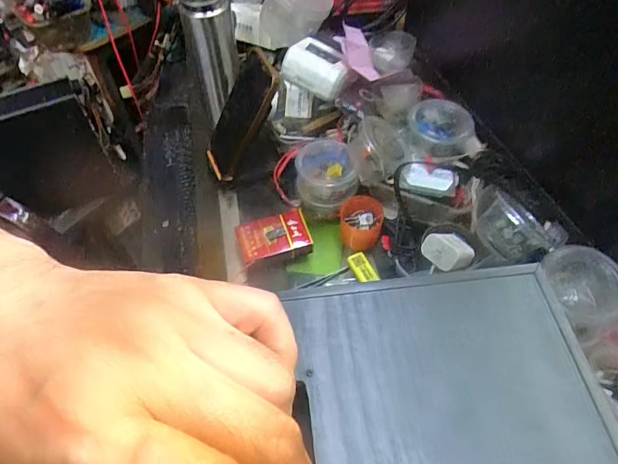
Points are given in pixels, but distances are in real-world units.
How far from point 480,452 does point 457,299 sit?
0.077 metres

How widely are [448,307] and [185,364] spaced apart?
0.156 metres

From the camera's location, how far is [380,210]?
569 millimetres

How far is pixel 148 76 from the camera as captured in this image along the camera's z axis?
3.223 ft

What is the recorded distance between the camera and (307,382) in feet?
0.724

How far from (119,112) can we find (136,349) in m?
1.003

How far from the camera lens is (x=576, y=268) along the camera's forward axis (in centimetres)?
42.9

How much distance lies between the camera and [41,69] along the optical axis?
103.6 centimetres

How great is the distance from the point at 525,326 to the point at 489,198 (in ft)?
0.991

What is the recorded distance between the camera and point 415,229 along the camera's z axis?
58.0 centimetres

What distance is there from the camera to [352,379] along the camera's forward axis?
22.2 cm

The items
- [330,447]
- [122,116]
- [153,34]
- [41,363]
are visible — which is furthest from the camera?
[122,116]

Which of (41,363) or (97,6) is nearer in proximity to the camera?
(41,363)

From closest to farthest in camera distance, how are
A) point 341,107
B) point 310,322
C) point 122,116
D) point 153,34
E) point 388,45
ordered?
point 310,322 < point 341,107 < point 388,45 < point 153,34 < point 122,116

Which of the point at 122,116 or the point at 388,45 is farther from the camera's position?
the point at 122,116

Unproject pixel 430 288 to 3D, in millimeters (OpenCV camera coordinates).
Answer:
(68, 32, 252)

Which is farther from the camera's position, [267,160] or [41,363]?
[267,160]

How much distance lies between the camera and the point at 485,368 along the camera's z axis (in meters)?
0.222

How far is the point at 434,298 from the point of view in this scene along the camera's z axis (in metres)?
0.248

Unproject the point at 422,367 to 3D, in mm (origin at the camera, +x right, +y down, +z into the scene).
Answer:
(57, 68, 227)

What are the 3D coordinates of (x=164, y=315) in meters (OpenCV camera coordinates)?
(-0.047, 0.027, 0.147)

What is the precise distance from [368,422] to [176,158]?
2.557 ft

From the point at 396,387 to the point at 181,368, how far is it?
0.123 meters
